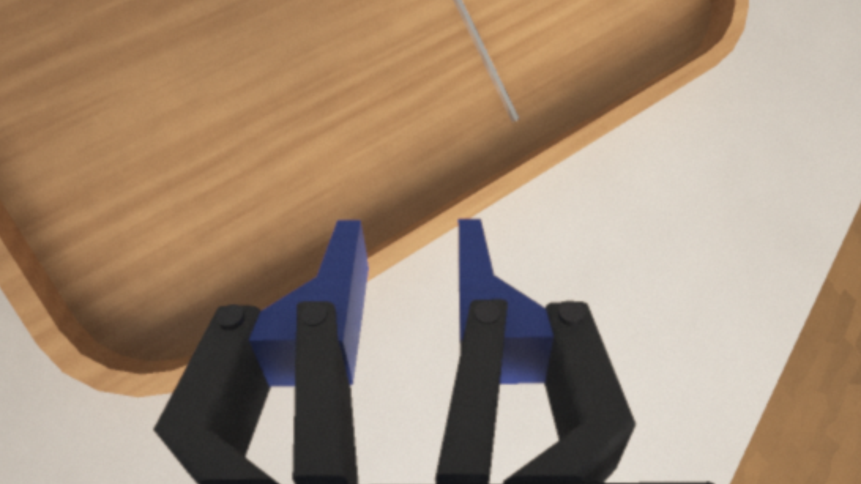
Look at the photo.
How far left/right must the TCP travel to sit in line with the tray at (287, 57)?
Left: 4.3 cm
How far left/right must the TCP travel to sit in line with the spot at (32, 114)?
Left: 10.9 cm
How far left/right must the TCP travel to sit in line with the spot at (134, 223)?
Left: 8.4 cm
how far in front of the tool tip is the tray at (287, 57), along the approach
Roughly 7.5 cm
Quick check: fingertips to the spot at (134, 223), along the approach axis, how far?
Roughly 3.1 cm
